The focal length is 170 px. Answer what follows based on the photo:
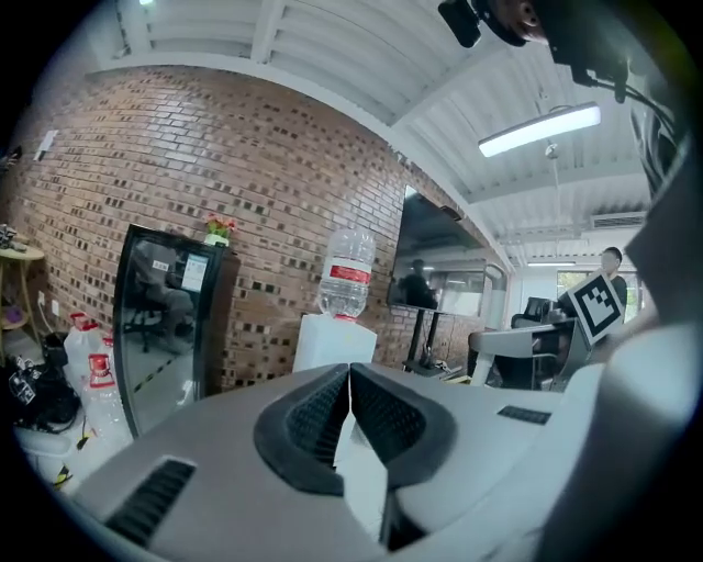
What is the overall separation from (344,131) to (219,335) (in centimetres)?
172.5

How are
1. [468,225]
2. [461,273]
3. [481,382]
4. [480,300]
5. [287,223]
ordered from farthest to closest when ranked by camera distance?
[468,225] > [480,300] > [461,273] > [287,223] > [481,382]

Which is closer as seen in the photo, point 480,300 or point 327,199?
point 327,199

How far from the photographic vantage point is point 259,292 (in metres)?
0.911

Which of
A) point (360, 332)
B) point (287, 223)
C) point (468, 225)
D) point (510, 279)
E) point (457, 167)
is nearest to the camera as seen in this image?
point (360, 332)

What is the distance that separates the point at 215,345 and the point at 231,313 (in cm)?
29.6

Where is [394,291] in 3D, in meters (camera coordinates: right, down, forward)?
(0.222, 0.062, 0.910)

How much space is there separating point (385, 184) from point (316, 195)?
0.686 meters

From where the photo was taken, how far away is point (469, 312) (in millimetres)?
1413

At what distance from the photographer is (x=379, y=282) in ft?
4.489

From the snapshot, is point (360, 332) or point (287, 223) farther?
point (287, 223)

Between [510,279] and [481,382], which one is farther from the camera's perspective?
[510,279]

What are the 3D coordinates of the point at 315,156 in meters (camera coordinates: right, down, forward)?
(-0.292, -0.923, 1.047)

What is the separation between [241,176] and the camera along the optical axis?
0.811 m

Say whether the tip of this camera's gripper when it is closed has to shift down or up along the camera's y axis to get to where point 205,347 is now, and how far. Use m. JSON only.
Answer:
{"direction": "down", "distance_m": 0.179}

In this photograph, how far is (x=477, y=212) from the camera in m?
2.722

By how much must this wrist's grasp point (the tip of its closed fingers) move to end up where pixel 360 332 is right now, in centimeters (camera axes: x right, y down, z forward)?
(1.9, 19.6, 66.7)

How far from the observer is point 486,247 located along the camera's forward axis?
281.0cm

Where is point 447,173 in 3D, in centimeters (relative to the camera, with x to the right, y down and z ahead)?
(145.1, -167.7, 214.7)

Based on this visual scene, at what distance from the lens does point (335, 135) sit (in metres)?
1.115

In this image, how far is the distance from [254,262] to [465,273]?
5.388ft

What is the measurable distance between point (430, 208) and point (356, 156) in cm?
77.3

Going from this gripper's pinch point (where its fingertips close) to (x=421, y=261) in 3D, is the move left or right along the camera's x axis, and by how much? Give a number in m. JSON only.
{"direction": "right", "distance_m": 0.413}

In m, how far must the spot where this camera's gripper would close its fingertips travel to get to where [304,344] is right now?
0.771

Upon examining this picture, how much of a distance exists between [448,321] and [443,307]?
1.088m

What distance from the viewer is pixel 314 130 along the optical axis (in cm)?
102.3

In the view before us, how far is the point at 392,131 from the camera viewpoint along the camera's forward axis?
1447 millimetres
